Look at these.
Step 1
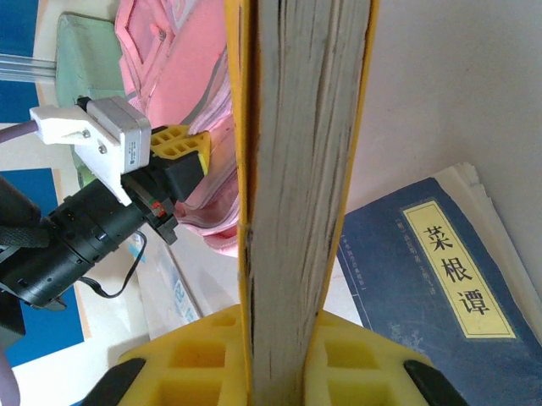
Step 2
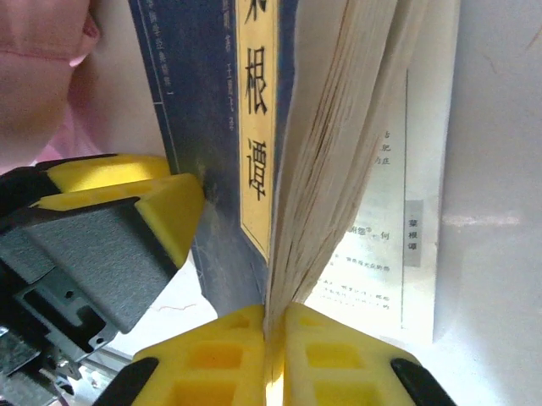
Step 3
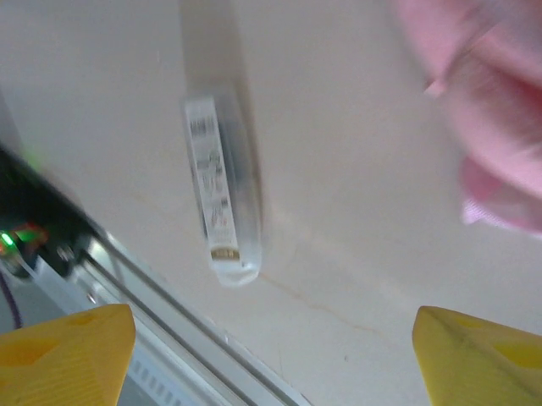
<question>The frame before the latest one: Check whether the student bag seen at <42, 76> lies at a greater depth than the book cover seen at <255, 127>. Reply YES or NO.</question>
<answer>YES</answer>
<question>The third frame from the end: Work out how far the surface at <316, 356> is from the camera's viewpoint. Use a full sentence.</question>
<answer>The z-distance from the camera to the surface at <316, 356> is 0.066 m.</answer>
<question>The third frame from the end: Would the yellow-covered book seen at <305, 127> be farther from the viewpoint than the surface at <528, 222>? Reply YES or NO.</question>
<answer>NO</answer>
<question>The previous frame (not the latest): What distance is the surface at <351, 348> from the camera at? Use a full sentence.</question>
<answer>The range from the camera to the surface at <351, 348> is 0.070 m.</answer>
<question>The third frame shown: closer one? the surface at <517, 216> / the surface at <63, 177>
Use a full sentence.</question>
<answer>The nearer to the camera, of the surface at <517, 216> and the surface at <63, 177>, is the surface at <517, 216>.</answer>
